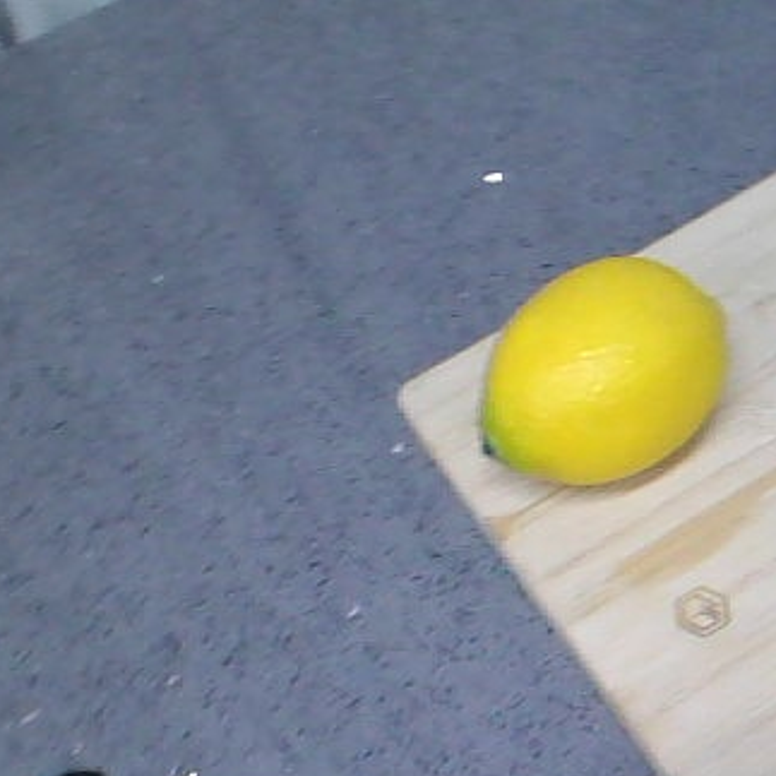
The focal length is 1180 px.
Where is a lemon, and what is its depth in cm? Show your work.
Pixel: (609, 368)
Edges: (570, 484), (645, 258)
Size in pixels = sqrt((645 - 570)**2 + (484 - 258)**2) = 238 px
True size ~ 7.3 cm
Distance = focal length * true size / size in pixels = 1180 * 7.3 / 238 = 36.2 cm
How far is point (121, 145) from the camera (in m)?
0.551
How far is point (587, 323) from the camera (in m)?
0.354
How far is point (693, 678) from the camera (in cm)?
35.8
